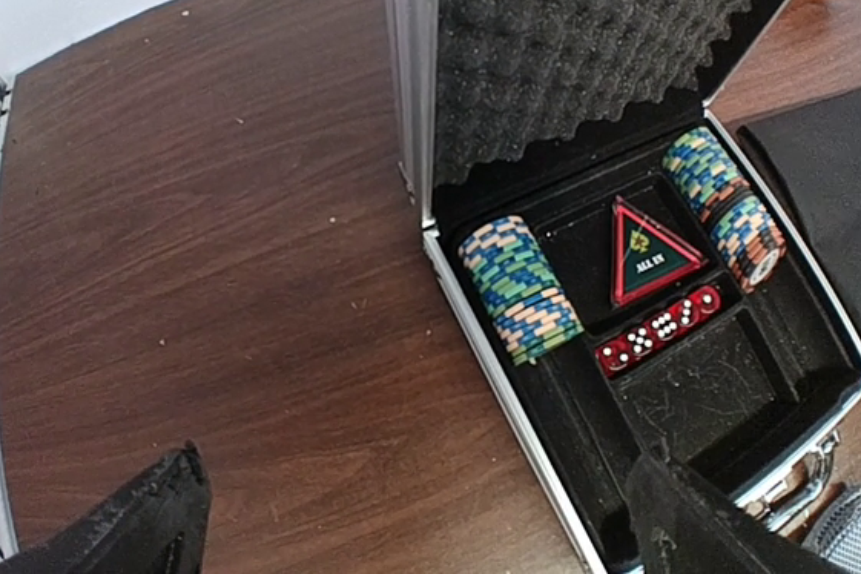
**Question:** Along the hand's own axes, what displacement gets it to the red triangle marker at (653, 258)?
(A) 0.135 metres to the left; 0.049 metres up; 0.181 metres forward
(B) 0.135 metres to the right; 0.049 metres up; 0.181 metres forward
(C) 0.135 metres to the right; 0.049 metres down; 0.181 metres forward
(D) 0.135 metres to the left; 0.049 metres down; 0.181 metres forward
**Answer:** (C) 0.135 metres to the right; 0.049 metres down; 0.181 metres forward

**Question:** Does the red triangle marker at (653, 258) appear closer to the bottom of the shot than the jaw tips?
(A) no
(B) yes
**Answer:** (A) no

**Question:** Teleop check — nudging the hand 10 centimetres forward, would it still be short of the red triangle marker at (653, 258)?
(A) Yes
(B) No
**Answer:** (A) Yes

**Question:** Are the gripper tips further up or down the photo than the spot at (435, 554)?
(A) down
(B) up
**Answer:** (B) up

